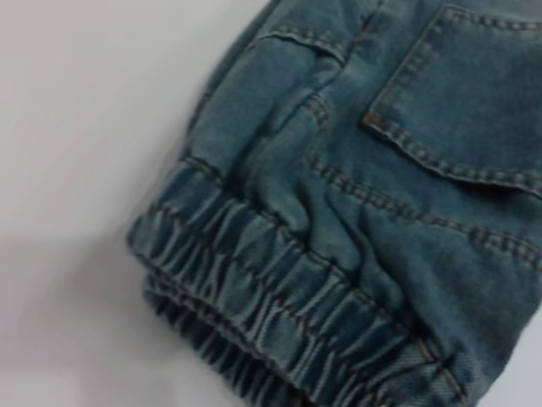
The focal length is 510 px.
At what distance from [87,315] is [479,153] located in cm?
19.9

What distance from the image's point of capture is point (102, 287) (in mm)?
212

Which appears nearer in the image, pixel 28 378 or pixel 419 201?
pixel 28 378

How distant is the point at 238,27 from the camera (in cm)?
28.6

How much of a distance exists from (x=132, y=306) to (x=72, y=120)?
0.309 ft

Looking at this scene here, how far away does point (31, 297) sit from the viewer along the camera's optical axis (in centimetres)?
20.6

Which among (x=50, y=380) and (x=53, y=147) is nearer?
(x=50, y=380)

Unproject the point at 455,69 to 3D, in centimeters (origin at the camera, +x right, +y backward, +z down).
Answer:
(10.0, -27.4, -7.2)

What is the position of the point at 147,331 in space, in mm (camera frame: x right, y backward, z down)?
(-47, -209, 50)

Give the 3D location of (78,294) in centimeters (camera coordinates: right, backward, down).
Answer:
(-7.5, -21.0, 3.6)

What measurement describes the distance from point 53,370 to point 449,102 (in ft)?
0.729

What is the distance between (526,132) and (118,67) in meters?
0.208

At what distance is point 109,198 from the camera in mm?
230

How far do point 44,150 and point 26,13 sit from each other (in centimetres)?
8.3

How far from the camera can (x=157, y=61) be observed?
0.876ft

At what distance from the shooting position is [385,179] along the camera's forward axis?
0.814 feet

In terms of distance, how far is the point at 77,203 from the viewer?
0.227 metres

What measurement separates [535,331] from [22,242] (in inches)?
8.97

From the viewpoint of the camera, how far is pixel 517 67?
273 mm

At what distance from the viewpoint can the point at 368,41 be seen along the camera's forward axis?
0.274m
